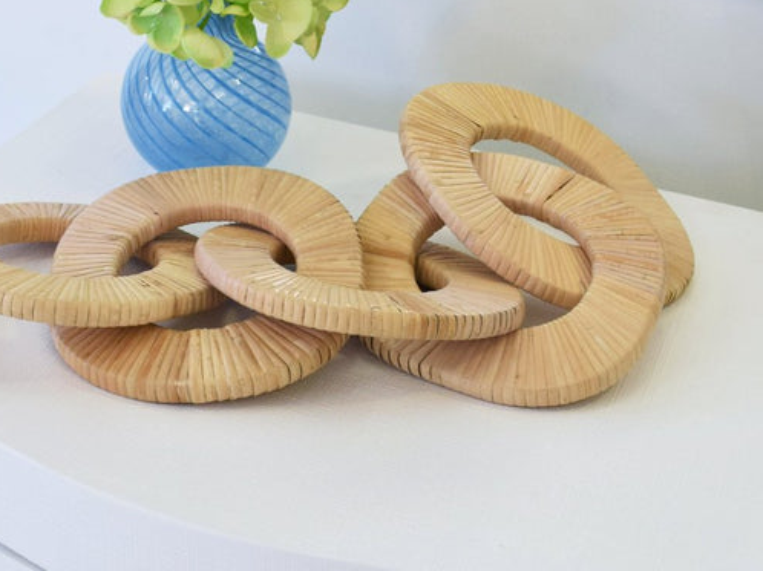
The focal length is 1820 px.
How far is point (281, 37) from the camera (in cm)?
104.0
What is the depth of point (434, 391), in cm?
94.6
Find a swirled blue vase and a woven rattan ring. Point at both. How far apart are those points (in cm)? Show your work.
Swirled blue vase: at (206, 106), depth: about 107.8 cm
Woven rattan ring: at (382, 271), depth: about 99.1 cm
Offset in the image plane: about 13.5 cm
Depth offset = 107.8 - 99.1 = 8.7 cm
Distance = sqrt(offset in the image plane^2 + depth offset^2) = sqrt(13.5^2 + 8.7^2) = 16.1 cm
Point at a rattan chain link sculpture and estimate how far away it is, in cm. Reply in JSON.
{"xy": [347, 267], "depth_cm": 96.7}
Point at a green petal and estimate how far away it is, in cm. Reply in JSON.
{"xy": [282, 19], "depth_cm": 103.9}
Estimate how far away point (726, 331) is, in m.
1.018
